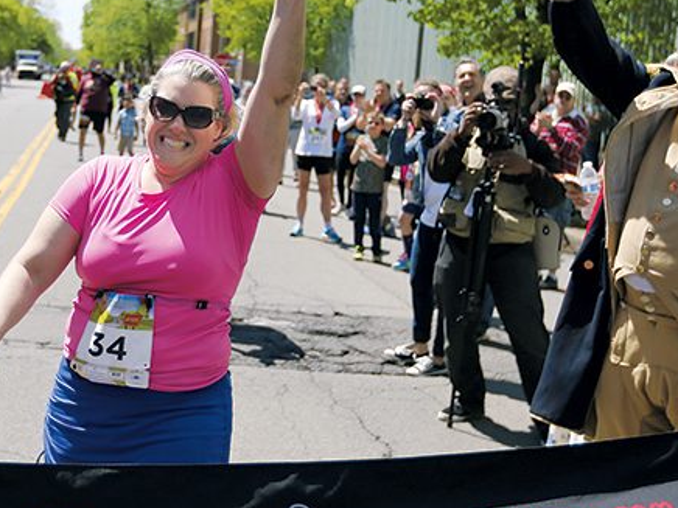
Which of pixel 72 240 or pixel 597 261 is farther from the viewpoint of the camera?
pixel 597 261

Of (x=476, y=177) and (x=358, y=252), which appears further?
(x=358, y=252)

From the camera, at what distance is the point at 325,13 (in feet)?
140

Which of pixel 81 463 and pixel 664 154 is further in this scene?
pixel 664 154

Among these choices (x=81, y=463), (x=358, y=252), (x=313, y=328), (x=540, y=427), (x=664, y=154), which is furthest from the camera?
(x=358, y=252)

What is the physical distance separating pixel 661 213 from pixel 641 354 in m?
0.44

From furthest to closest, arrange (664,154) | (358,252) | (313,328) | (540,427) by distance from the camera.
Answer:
(358,252) > (313,328) > (540,427) > (664,154)

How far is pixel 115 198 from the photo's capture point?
3.37 m

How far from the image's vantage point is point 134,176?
3.43 metres

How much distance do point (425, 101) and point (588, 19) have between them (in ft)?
15.6

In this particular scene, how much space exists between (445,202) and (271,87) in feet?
13.8

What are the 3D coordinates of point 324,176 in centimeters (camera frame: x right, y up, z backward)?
(-18, 92, -1494)

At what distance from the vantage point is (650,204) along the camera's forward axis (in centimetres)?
395

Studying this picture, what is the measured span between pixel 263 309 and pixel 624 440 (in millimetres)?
7392

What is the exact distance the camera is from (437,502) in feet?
9.46

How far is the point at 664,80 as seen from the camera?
4269mm

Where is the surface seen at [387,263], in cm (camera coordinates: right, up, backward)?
(52, -10, -1368)

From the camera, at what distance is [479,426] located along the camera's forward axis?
7.28 metres

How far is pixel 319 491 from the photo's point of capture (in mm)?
2859

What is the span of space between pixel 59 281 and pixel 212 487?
795 centimetres

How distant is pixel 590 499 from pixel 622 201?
1.37 metres

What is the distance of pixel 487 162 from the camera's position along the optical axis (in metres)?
7.13

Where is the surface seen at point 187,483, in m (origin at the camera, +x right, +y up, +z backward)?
(-0.34, -0.52, -2.81)
